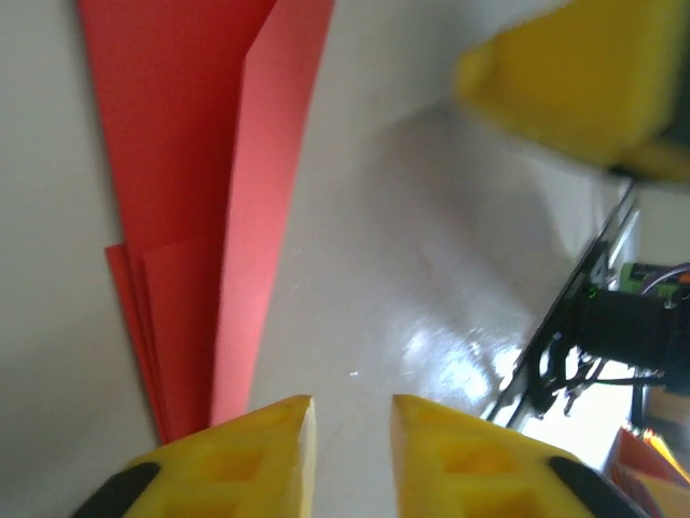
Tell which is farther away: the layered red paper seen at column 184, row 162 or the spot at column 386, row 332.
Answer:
the spot at column 386, row 332
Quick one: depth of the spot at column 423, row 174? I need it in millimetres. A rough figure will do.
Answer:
184 mm
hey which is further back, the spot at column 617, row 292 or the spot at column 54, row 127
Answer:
the spot at column 617, row 292
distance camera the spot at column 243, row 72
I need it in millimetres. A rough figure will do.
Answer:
114 mm
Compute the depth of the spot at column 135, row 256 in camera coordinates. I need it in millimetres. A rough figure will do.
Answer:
99 mm
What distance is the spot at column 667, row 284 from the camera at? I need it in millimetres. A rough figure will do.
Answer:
483 mm
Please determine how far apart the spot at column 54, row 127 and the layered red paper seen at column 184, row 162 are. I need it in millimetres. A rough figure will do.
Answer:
28 mm
